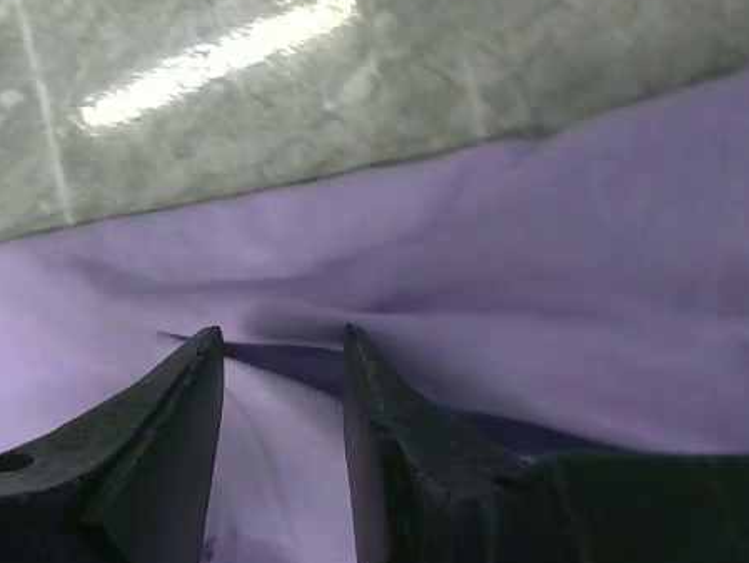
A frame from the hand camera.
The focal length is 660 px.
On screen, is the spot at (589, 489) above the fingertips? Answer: No.
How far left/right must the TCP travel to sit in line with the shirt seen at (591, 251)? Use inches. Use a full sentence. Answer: The left/right displacement of the shirt seen at (591, 251) relative to the tool tip is 2.6 inches to the right.
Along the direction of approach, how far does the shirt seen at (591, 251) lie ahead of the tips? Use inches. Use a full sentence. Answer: The shirt seen at (591, 251) lies ahead of the gripper tips, along the gripper axis, by 0.4 inches.
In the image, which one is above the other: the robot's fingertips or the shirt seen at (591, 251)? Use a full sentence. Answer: The shirt seen at (591, 251) appears above the robot's fingertips in the image.
